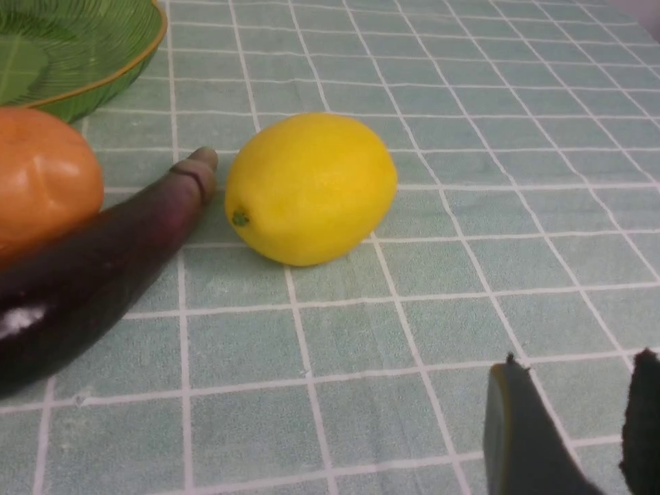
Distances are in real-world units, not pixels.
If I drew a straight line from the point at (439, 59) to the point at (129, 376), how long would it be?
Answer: The distance of the point at (439, 59) from the point at (129, 376) is about 13.5 in.
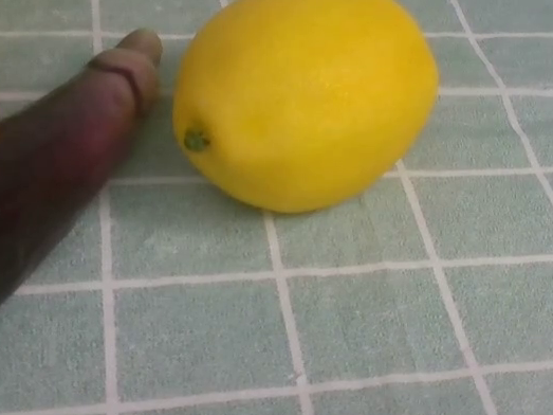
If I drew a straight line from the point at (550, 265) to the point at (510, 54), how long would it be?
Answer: The distance of the point at (550, 265) from the point at (510, 54) is about 4.4 in.
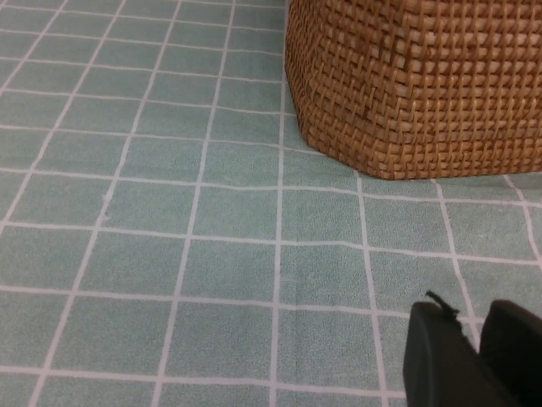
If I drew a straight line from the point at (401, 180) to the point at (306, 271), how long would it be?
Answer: The distance of the point at (401, 180) from the point at (306, 271) is about 3.8 in.
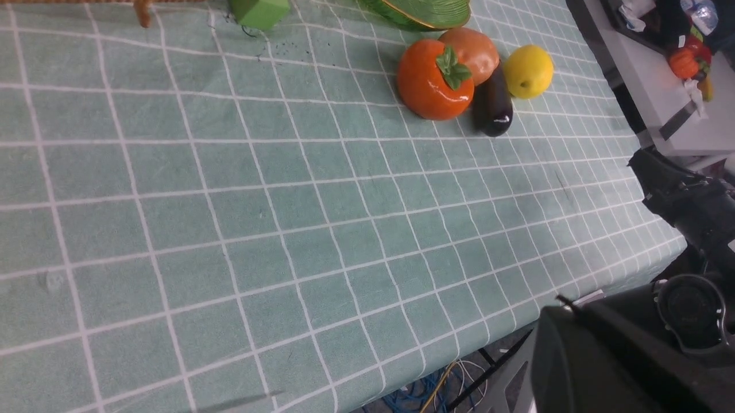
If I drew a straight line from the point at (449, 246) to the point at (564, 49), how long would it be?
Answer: The distance of the point at (449, 246) from the point at (564, 49) is about 23.6 in.
